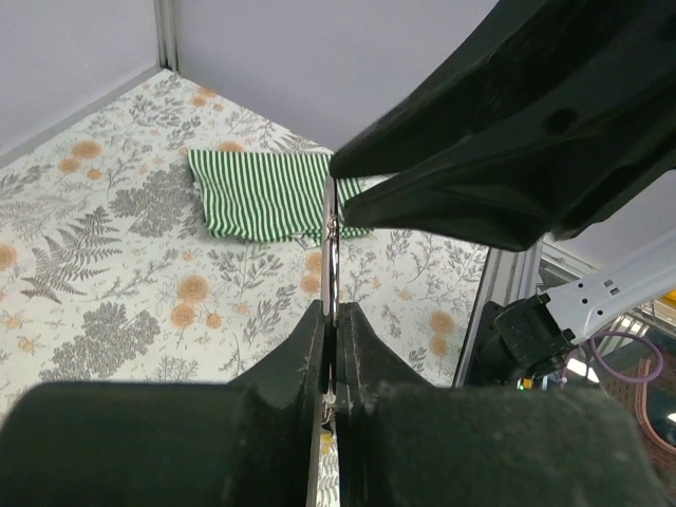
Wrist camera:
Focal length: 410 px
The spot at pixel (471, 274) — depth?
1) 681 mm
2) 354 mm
1
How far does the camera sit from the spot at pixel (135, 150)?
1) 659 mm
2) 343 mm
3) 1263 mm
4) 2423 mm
1
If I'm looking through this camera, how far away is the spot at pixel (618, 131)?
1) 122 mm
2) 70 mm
1
